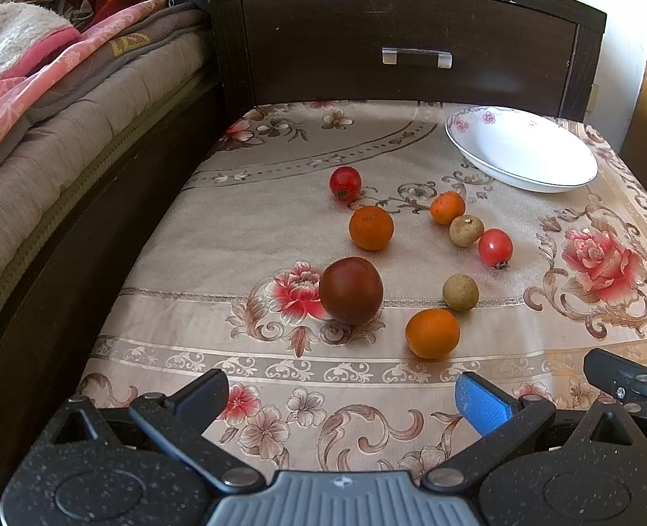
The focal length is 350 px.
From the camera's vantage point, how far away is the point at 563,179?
316 mm

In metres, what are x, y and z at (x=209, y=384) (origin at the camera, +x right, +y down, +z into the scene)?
(-0.043, 0.044, 0.119)

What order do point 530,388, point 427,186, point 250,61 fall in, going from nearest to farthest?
point 530,388 → point 427,186 → point 250,61

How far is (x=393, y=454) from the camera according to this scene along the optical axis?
170mm

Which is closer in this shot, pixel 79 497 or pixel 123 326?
pixel 79 497

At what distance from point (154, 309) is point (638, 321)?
15.59 inches

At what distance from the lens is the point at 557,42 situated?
33.0 cm

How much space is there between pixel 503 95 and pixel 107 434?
0.543m

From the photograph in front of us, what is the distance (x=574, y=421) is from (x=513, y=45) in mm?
483

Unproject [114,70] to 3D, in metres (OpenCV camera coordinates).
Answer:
(-0.215, -0.201, 0.269)

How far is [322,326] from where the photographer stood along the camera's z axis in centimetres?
23.2

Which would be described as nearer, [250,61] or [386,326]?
[386,326]

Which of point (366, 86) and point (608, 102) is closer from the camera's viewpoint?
point (366, 86)

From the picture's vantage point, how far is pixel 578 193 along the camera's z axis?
12.33 inches

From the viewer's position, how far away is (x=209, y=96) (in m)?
0.453

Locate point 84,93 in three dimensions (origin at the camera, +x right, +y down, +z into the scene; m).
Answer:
(-0.221, -0.160, 0.237)

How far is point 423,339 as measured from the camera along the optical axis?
19.7 centimetres

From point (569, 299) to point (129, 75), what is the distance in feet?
1.507

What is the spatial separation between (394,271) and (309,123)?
0.275 meters

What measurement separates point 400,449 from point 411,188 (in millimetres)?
247

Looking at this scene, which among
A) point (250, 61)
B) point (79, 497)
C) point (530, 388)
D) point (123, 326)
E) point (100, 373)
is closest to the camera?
point (79, 497)

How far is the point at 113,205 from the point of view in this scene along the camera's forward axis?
0.279 metres

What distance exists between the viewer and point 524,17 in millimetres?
320
